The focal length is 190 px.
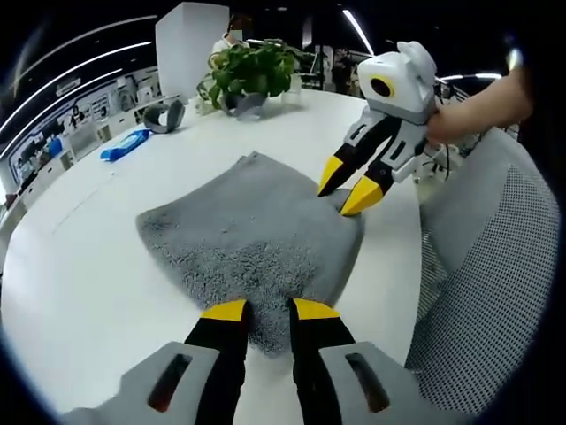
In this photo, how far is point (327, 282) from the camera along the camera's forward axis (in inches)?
5.45

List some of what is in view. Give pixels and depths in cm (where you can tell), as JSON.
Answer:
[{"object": "raised grey towel", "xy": [256, 243], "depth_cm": 15.5}, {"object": "white table", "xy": [80, 266]}]

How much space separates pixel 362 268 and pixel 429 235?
0.441 feet

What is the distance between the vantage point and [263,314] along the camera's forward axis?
0.11 metres

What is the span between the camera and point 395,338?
108 mm

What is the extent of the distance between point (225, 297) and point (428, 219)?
0.938ft

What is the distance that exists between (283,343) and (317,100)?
107.1 cm

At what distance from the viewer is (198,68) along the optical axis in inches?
87.59

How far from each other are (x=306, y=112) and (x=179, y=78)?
314.7 cm

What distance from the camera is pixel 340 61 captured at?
360.3 cm

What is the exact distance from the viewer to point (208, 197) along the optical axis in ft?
0.67

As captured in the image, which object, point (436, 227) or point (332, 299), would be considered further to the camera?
point (436, 227)

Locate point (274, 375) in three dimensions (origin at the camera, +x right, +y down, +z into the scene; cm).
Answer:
(-0.1, 11.3, 9.6)

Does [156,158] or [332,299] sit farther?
[156,158]

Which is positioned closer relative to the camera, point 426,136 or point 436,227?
point 426,136

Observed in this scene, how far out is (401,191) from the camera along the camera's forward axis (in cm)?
25.8

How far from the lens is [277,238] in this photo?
0.16 meters

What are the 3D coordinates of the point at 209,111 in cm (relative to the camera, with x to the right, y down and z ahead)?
(-26.0, -40.6, 61.3)
